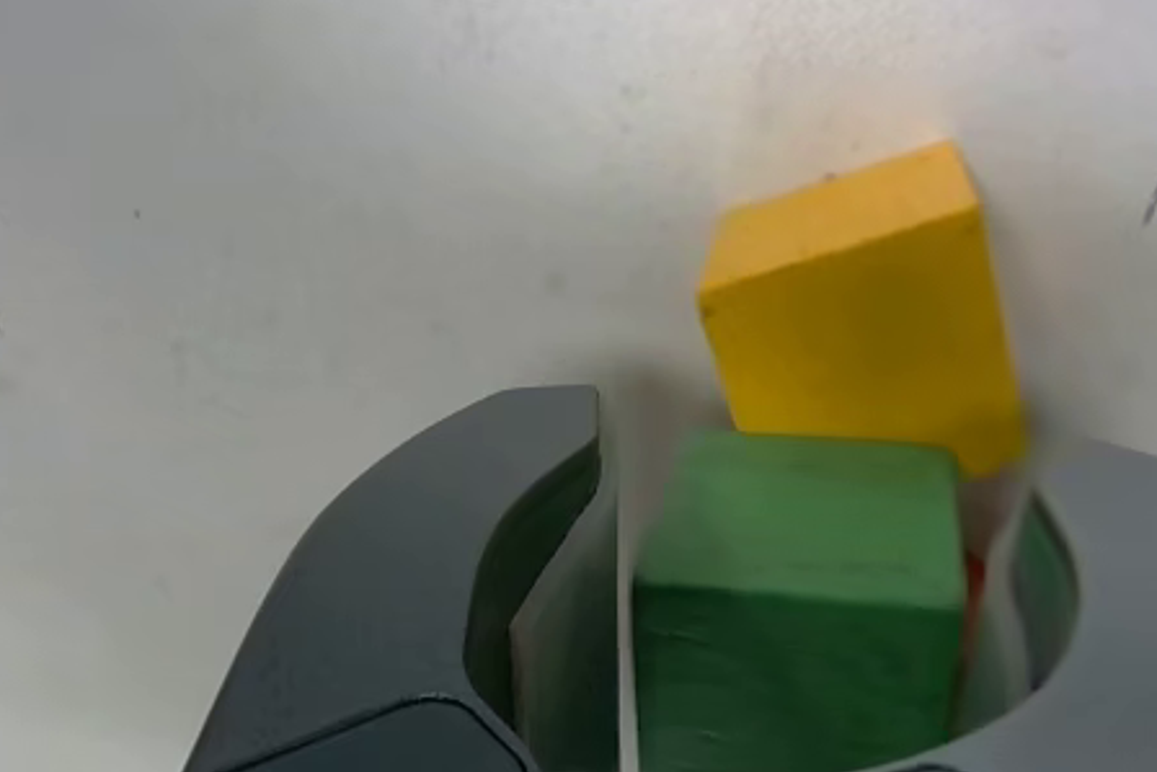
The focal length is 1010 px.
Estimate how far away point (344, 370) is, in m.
0.205
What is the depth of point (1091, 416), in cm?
17.9
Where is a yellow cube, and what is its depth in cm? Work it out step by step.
Location: (853, 324)
Edge pixels: (716, 360), (999, 301)
Size in the image = √((999 − 716)² + (360 − 301)²) = 289 px
True size ≈ 4.0 cm
Distance = focal length × true size ÷ size in the image = 1010 × 4.0 ÷ 289 = 14.0 cm
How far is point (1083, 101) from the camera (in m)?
0.152
